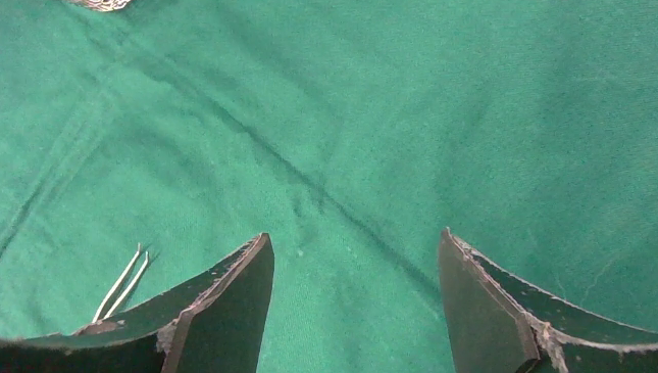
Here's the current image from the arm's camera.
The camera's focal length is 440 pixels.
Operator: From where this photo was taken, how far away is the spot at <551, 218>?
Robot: Maybe 198 millimetres.
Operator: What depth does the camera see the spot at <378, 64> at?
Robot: Approximately 237 millimetres.
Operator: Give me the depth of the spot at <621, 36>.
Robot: 194 millimetres, roughly.
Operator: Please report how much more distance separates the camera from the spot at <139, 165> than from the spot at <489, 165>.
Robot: My estimate is 81 millimetres.
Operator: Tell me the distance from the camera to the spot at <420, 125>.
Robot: The camera is 225 millimetres from the spot at <420, 125>.
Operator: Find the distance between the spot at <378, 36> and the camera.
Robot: Somewhere near 238 millimetres.
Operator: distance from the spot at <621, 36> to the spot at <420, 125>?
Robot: Looks like 100 millimetres.
